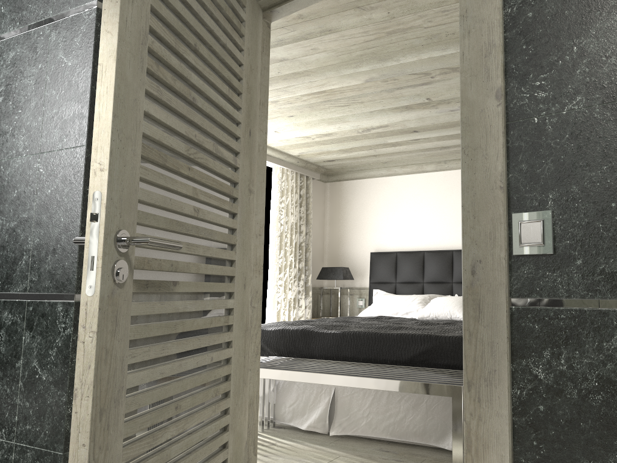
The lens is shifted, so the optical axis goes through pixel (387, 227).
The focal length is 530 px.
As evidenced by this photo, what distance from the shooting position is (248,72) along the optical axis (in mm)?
2354

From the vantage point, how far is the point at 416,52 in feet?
12.3

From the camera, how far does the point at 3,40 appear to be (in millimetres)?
2302

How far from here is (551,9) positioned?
63.8 inches

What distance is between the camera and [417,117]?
518 centimetres

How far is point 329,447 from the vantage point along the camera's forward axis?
3704mm

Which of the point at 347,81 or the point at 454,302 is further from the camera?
the point at 454,302

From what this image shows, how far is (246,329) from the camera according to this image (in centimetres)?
231

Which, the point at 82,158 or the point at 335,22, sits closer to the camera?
the point at 82,158

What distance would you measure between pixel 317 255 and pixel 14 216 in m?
5.50

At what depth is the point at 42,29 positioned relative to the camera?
2.18 meters

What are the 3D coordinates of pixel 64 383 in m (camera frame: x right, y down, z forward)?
(-1.15, 0.55, 1.87)

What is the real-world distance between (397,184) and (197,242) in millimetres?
5523

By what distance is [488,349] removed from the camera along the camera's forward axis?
161cm

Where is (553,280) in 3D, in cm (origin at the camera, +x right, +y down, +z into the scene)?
(48, 15, 153)

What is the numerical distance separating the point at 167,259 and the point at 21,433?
0.95m

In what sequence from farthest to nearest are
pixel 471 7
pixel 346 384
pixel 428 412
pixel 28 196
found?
pixel 428 412
pixel 346 384
pixel 28 196
pixel 471 7

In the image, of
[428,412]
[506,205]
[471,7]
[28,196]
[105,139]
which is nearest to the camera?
[105,139]

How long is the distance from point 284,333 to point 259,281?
202 centimetres

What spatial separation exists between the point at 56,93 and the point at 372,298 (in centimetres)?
536

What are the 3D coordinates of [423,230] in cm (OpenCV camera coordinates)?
(49, 4, 707)

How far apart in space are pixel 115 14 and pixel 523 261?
4.40 feet

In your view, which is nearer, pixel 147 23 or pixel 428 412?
pixel 147 23
